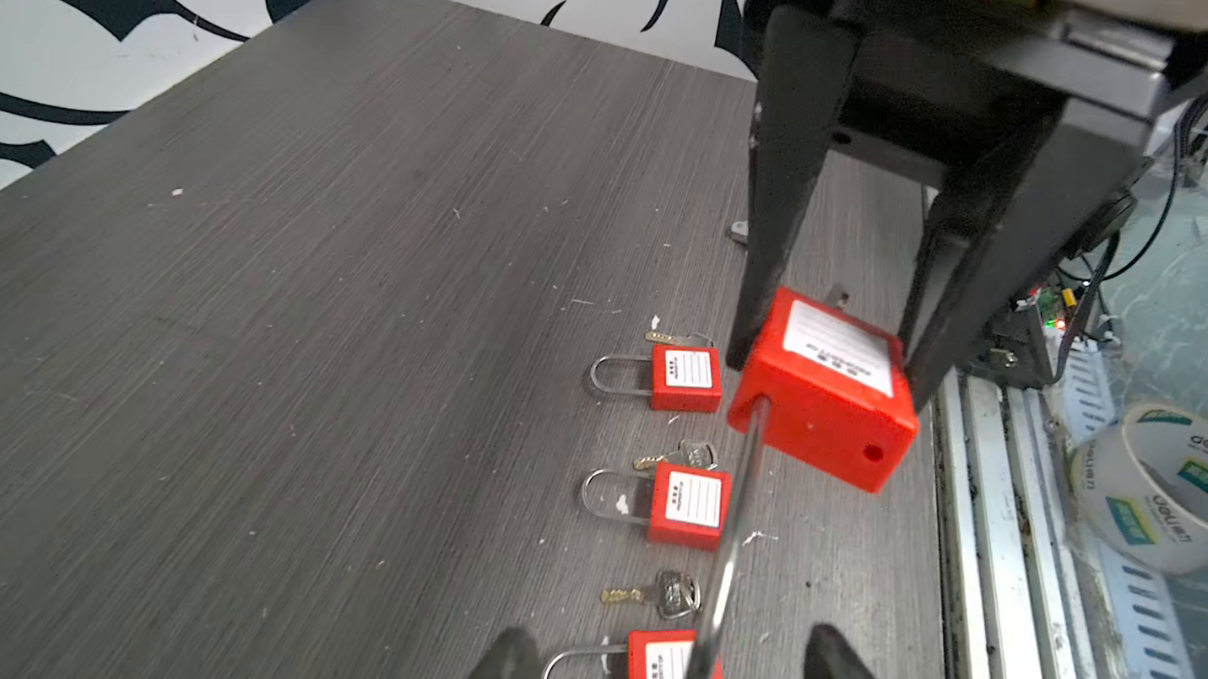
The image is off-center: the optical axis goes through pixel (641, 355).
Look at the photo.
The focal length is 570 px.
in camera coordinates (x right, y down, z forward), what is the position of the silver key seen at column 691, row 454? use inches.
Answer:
(0.7, 2.7, 14.3)
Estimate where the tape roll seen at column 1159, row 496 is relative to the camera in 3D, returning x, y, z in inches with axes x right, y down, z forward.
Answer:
(11.1, 3.4, 12.7)
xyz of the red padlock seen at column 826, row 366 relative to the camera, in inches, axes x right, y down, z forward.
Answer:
(1.5, 0.2, 5.1)
